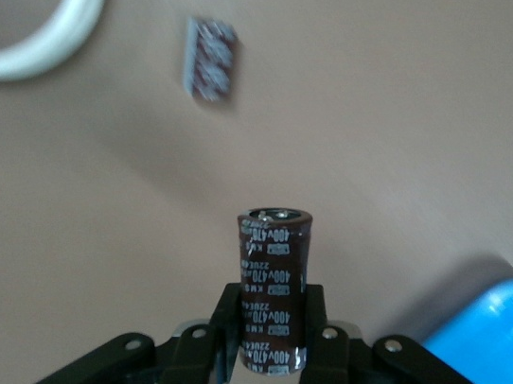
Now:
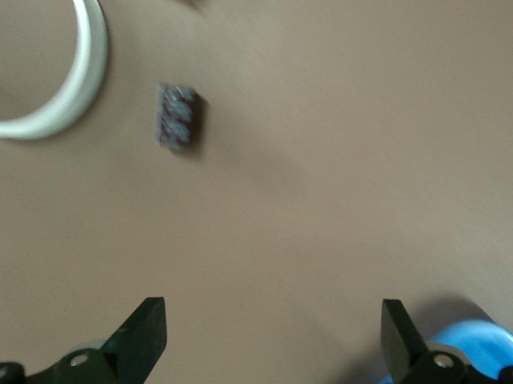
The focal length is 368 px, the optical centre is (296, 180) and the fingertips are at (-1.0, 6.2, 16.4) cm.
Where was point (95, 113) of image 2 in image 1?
[92, 50]
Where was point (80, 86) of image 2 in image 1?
[78, 14]
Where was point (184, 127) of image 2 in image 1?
[222, 72]
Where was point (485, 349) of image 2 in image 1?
out of view
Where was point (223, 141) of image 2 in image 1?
[259, 89]
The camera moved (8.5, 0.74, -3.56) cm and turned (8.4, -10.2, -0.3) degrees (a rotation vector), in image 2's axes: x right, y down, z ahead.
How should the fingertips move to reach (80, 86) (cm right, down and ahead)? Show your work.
Same point in image 1: (78, 14)
Lens distortion: small
With the camera's turn undone = (78, 14) rotated by (-8.4, 10.2, 0.3) degrees = (168, 85)
Shift in x = 168 - 80 = 88 px
Pixels from centre = 168 - 296 = -128 px
Depth = (focal length * move right - pixels from centre * move ahead) / shift = (368 * 8.5 - (-128) * (-3.56)) / 88 = (3128 - 455.68) / 88 = 2672.32 / 88 = 30.4 cm
Right of the camera = (x - centre x) * depth / focal length = (80 - 296) * 30.4 / 368 = -17.8 cm
Down from the camera = (y - centre y) * depth / focal length = (86 - 180) * 30.4 / 368 = -7.8 cm
Offset = (right, down, depth) - fingertips = (-17.8, -7.8, 30.4) - (-1.0, 6.2, 16.4) = (-16.8, -14.0, 14.0) cm
Is that point where the fingertips would close? no
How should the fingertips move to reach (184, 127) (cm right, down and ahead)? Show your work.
Same point in image 1: (222, 72)
Lens distortion: small
With the camera's turn undone = (222, 72) rotated by (-8.4, 10.2, 0.3) degrees = (290, 130)
Shift in x = 290 - 184 = 106 px
Pixels from centre = 290 - 296 = -6 px
Depth = (focal length * move right - pixels from centre * move ahead) / shift = (368 * 8.5 - (-6) * (-3.56)) / 106 = (3128 - 21.36) / 106 = 3106.64 / 106 = 29.3 cm
Right of the camera = (x - centre x) * depth / focal length = (184 - 296) * 29.3 / 368 = -8.9 cm
Down from the camera = (y - centre y) * depth / focal length = (127 - 180) * 29.3 / 368 = -4.2 cm
Offset = (right, down, depth) - fingertips = (-8.9, -4.2, 29.3) - (-1.0, 6.2, 16.4) = (-7.9, -10.4, 12.9) cm
Is that point where the fingertips would close? no
